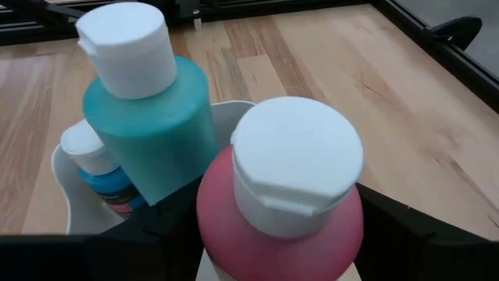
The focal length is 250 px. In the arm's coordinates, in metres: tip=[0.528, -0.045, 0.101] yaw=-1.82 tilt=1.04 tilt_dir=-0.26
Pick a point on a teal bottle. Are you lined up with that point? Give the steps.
Teal bottle: pixel (147, 117)
Going straight down, the gripper lands at: (273, 184)
Offset right in the image ≈ -0.049 m
Offset up in the image ≈ 0.012 m
Image right, in the arm's axes = (cos(yaw), sin(yaw)) = (cos(-1.82), sin(-1.82)) = (-0.247, -0.969)
Image up, in the arm's axes = (-sin(yaw), cos(yaw)) = (0.969, -0.247)
Move = offset right · image right + offset up · image up = -0.049 · (-0.247, -0.969) + 0.012 · (0.969, -0.247) = (0.024, 0.045) m
New position = tip + move = (0.528, -0.045) + (0.024, 0.045) = (0.552, 0.000) m
Distance to move = √(0.024² + 0.045²) = 0.051 m
Lined up (within 0.02 m)? 0.051 ≥ 0.02, so no
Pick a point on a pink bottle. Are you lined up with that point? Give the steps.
Pink bottle: pixel (281, 204)
Going straight down, the gripper lands at: (273, 184)
Offset right in the image ≈ -0.003 m
Offset up in the image ≈ -0.029 m
Image right, in the arm's axes = (cos(yaw), sin(yaw)) = (cos(-1.82), sin(-1.82)) = (-0.247, -0.969)
Image up, in the arm's axes = (-sin(yaw), cos(yaw)) = (0.969, -0.247)
Move = offset right · image right + offset up · image up = -0.003 · (-0.247, -0.969) + (-0.029) · (0.969, -0.247) = (-0.027, 0.010) m
New position = tip + move = (0.528, -0.045) + (-0.027, 0.010) = (0.501, -0.035) m
Distance to move = √((-0.027)² + 0.010²) = 0.029 m
Lined up (within 0.02 m)? 0.029 ≥ 0.02, so no
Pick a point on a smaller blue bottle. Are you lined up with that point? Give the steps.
Smaller blue bottle: pixel (97, 165)
Going straight down, the gripper lands at: (273, 184)
Offset right in the image ≈ -0.094 m
Offset up in the image ≈ 0.024 m
Image right, in the arm's axes = (cos(yaw), sin(yaw)) = (cos(-1.82), sin(-1.82)) = (-0.247, -0.969)
Image up, in the arm's axes = (-sin(yaw), cos(yaw)) = (0.969, -0.247)
Move = offset right · image right + offset up · image up = -0.094 · (-0.247, -0.969) + 0.024 · (0.969, -0.247) = (0.046, 0.085) m
New position = tip + move = (0.528, -0.045) + (0.046, 0.085) = (0.574, 0.040) m
Distance to move = √(0.046² + 0.085²) = 0.097 m
Lined up (within 0.02 m)? 0.097 ≥ 0.02, so no
